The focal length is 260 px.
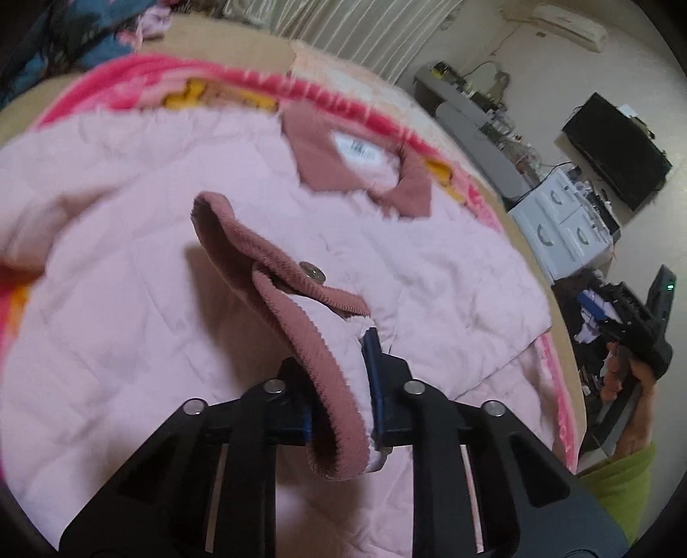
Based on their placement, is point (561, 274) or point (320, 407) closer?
point (320, 407)

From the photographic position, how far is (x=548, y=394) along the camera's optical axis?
25.7 centimetres

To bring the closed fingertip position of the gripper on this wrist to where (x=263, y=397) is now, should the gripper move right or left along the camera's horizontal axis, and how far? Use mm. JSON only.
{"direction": "left", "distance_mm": 24}

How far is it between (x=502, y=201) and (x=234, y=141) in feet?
5.386

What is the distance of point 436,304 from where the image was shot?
0.645ft

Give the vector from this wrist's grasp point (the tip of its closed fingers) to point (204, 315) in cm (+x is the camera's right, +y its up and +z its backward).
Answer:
(-7.7, 1.1, -0.1)

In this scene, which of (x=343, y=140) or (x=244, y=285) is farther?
(x=343, y=140)

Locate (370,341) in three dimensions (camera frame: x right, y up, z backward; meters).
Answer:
(0.011, -0.026, -0.101)

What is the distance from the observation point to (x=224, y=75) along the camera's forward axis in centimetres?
32.9

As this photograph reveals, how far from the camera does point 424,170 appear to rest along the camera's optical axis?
0.383 m

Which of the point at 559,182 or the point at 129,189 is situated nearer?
the point at 129,189

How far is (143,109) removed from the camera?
0.755ft

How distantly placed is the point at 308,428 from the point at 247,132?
0.932 ft

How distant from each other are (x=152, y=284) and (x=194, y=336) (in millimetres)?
39

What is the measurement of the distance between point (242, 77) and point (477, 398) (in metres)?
0.568

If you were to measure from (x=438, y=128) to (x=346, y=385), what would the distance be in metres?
1.277

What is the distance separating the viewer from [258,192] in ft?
0.685

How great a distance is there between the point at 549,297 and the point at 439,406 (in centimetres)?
76.6

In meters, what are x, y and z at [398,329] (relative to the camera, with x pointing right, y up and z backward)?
(0.037, -0.037, -0.170)

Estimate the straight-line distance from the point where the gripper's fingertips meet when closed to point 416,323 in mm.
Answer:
71

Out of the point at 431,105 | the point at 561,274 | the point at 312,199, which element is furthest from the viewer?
the point at 431,105

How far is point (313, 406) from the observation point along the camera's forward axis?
0.240 ft

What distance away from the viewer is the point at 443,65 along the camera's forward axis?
1995mm

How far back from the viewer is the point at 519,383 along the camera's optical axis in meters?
0.249

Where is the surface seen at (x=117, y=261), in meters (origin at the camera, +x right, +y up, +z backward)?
(-0.132, 0.007, -0.112)

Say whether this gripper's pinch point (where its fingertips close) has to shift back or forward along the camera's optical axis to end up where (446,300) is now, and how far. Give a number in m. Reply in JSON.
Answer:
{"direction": "forward", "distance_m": 0.072}

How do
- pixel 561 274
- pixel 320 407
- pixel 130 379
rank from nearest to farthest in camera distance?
pixel 320 407 < pixel 130 379 < pixel 561 274
